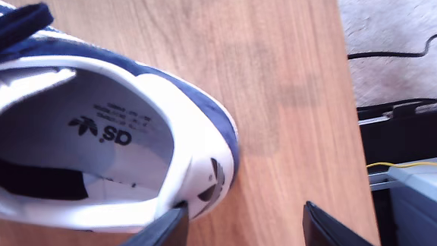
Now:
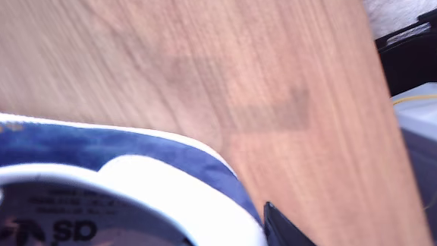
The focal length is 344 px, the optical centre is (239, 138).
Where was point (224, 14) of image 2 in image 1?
[245, 44]
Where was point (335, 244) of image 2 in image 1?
[300, 237]
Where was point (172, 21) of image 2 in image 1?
[208, 43]
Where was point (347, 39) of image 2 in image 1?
[331, 77]
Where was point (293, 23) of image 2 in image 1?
[293, 59]
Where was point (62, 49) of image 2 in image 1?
[130, 48]
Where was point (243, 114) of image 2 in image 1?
[245, 117]
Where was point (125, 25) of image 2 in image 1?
[176, 40]
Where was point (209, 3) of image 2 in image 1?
[236, 35]
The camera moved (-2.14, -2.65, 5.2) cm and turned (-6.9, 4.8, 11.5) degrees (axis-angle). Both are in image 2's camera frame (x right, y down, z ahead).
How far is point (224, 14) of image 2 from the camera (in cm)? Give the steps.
In image 1: (245, 44)
Lens distortion: small
Corrected for the turn = (245, 44) rotated by (6.9, -4.8, -11.5) degrees = (192, 1)
Parallax in x = 192 - 224 = -32 px
Pixels from centre = 192 - 239 = -47 px
Depth = (focal length * move right - pixels from centre * move ahead) / parallax = (344 * (-2.14) - (-47) * 5.2) / (-32) = (-736.16 - (-244.4)) / (-32) = -491.76 / (-32) = 15.4 cm
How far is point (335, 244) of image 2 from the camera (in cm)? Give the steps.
In image 1: (300, 237)
Lens distortion: small
Corrected for the turn = (300, 237) rotated by (6.9, -4.8, -11.5) degrees = (283, 182)
Parallax in y = 182 - 244 = -62 px
Pixels from centre = 182 - 138 = 44 px
Depth = (focal length * move down - pixels from centre * move ahead) / parallax = (344 * (-2.65) - 44 * 5.2) / (-62) = (-911.6 - 228.8) / (-62) = -1140.4 / (-62) = 18.4 cm
